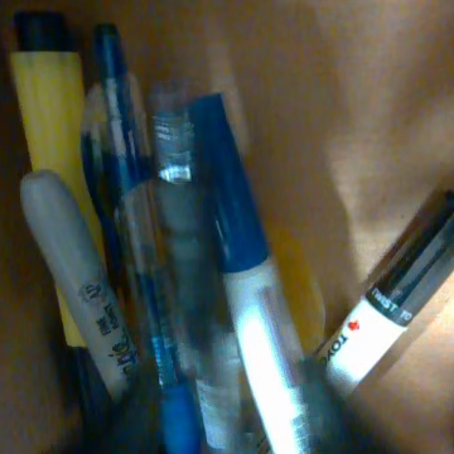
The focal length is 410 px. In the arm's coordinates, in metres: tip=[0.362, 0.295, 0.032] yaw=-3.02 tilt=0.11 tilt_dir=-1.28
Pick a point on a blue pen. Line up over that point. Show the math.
Blue pen: at (128, 163)
Where the gripper would land: (234, 358)
Offset right in the picture ≈ -0.026 m
Offset up in the picture ≈ 0.046 m
Picture right, in the arm's axes = (cos(yaw), sin(yaw)) = (cos(-3.02), sin(-3.02)) = (-0.993, -0.121)
Picture up, in the arm's axes = (-sin(yaw), cos(yaw)) = (0.121, -0.993)
Move = offset right · picture right + offset up · picture up = -0.026 · (-0.993, -0.121) + 0.046 · (0.121, -0.993) = (0.031, -0.043) m
Goal = tip + move = (0.362, 0.295) + (0.031, -0.043) = (0.393, 0.252) m
Distance to move = √(0.031² + (-0.043)²) = 0.053 m
Lined up already (within 0.02 m)? 0.053 ≥ 0.02, so no
